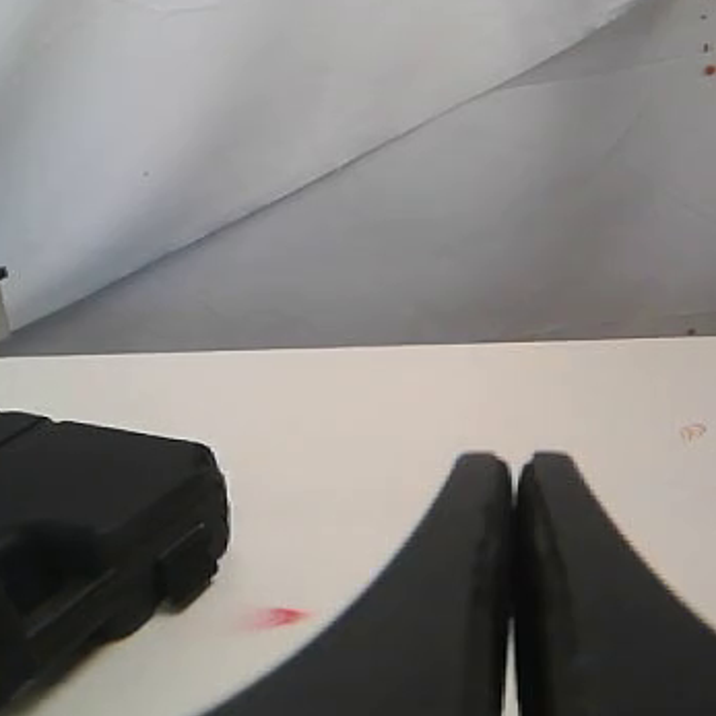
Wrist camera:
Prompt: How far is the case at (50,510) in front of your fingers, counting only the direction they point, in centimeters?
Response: Roughly 28 cm.

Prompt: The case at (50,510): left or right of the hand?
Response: Left.

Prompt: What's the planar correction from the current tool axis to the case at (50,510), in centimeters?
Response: Left by 19 cm; down by 17 cm.

